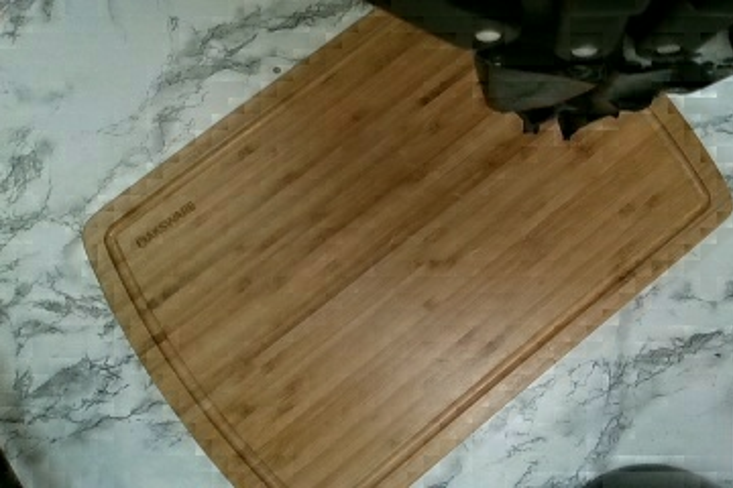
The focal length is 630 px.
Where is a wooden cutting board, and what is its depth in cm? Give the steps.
Position in the image: (408, 265)
Endpoints: (288, 73), (521, 389)
Size in the image = sqrt((521 - 288)**2 + (389 - 73)**2) = 393 px
Physical size ~ 29.5 cm
Distance = focal length * physical size / size in the image = 630 * 29.5 / 393 = 47.3 cm
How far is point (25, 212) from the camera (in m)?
0.48
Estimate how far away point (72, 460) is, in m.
0.44
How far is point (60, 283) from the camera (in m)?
0.47
